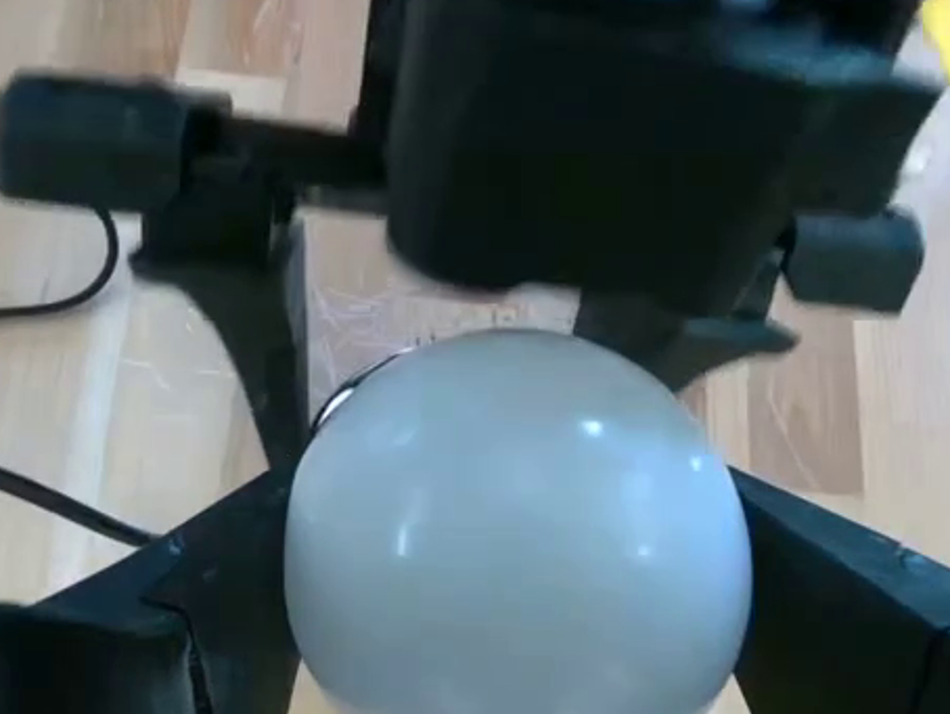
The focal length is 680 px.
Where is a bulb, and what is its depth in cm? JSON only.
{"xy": [519, 549], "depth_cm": 7.0}
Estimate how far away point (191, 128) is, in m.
0.12
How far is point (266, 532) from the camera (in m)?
0.08
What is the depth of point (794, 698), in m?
0.08
